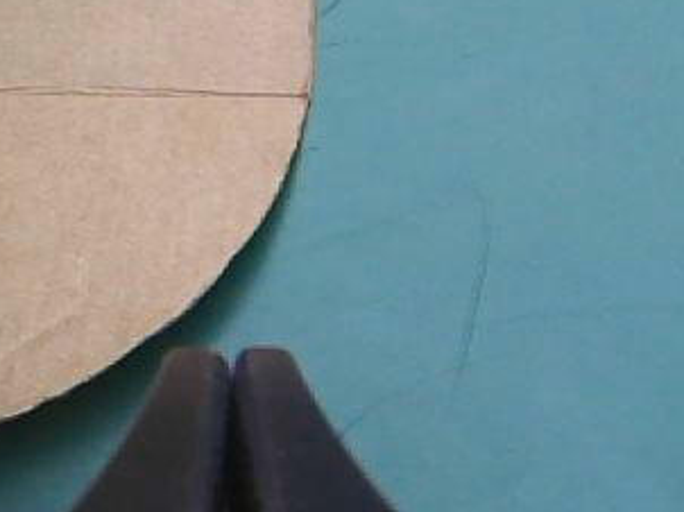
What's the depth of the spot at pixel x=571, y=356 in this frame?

0.226 meters.

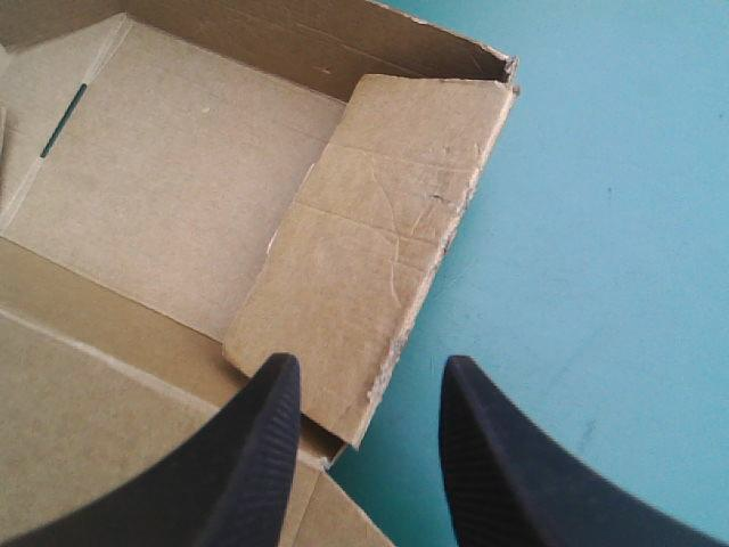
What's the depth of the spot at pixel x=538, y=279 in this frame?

0.347 meters.

